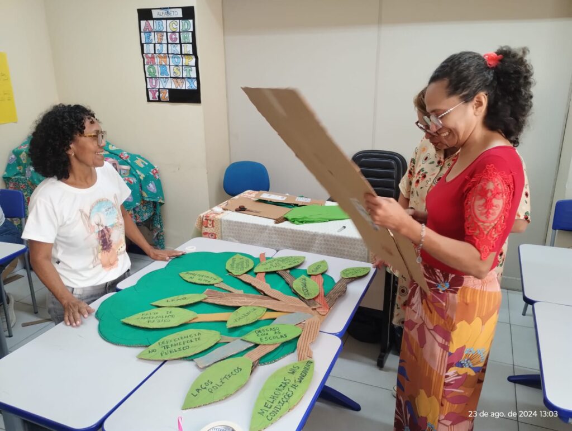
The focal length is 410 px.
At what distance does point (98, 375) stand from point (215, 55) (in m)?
3.00

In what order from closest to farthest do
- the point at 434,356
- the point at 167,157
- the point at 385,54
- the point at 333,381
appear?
1. the point at 434,356
2. the point at 333,381
3. the point at 385,54
4. the point at 167,157

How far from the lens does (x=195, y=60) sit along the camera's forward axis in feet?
11.0

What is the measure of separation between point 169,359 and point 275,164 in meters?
2.75

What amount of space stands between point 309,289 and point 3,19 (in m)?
3.50

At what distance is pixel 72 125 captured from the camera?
5.21 feet

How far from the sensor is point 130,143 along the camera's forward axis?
3770 millimetres

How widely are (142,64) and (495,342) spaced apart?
11.1ft

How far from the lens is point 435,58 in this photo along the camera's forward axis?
2.99 m

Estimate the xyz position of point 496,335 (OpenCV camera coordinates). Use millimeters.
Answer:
(1354, 769, 2654)

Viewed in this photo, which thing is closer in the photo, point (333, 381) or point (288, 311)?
point (288, 311)

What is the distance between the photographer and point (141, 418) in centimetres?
97

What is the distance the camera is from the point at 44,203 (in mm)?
1503

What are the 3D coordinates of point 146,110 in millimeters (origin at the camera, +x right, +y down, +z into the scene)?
(-1225, -918, 3623)

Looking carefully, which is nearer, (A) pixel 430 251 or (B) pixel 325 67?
(A) pixel 430 251

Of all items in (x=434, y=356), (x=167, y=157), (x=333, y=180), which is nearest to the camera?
(x=333, y=180)

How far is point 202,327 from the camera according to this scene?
1296mm

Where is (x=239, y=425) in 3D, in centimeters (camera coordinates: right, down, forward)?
(-11, 48, 94)

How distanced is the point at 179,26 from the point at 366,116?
166 cm

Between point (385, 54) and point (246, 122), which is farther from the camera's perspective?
point (246, 122)

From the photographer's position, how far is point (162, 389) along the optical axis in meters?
1.05

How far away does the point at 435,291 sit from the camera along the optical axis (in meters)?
1.24

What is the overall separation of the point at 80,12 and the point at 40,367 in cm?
342
